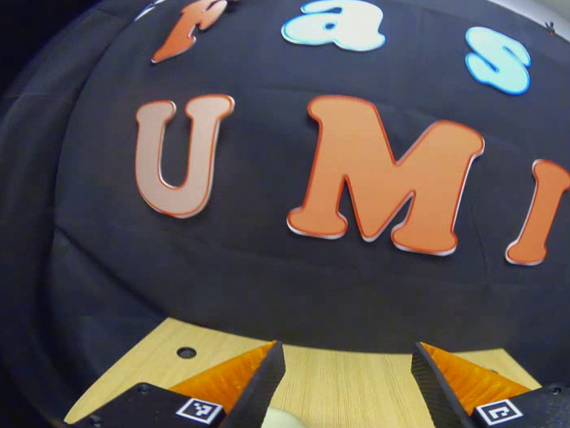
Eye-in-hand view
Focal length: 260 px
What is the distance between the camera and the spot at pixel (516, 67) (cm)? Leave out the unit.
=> 26.9
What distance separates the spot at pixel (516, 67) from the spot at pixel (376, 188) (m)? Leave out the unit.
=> 0.413
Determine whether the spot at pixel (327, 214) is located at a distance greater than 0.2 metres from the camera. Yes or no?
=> yes
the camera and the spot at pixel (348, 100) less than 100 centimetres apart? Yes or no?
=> yes
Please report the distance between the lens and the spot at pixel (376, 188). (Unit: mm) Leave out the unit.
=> 424
